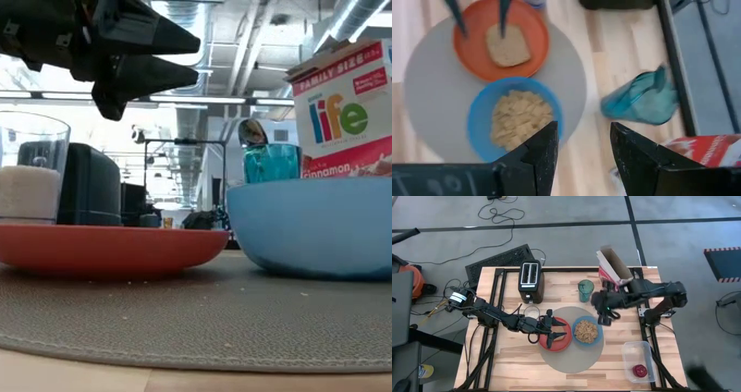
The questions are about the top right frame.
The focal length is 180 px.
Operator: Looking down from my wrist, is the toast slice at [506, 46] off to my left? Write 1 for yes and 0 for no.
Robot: 1
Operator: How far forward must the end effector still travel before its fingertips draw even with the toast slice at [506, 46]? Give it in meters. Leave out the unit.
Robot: 0.307
